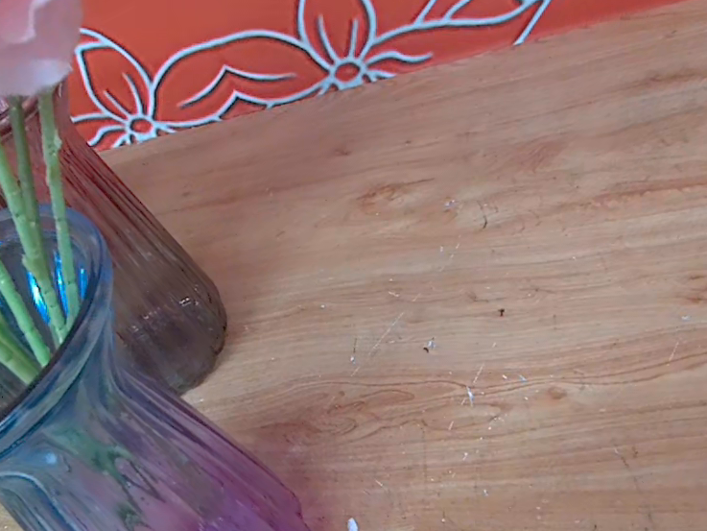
quick q: pixel column 487, row 367 farther from cam than pixel column 110, row 496?
Yes
Can you measure pixel column 487, row 367 to pixel column 623, row 198? Use a full sentence.
The segment joining pixel column 487, row 367 and pixel column 623, row 198 has a length of 15.0 cm.
distance pixel column 577, row 322 and pixel column 187, row 224
Use a full sentence.
distance from pixel column 577, row 322 to pixel column 187, row 224 is roughly 33.1 cm
depth from camera for pixel column 400, row 290
Use a full sentence.
Pixel column 400, row 290 appears at a camera distance of 44.6 cm.
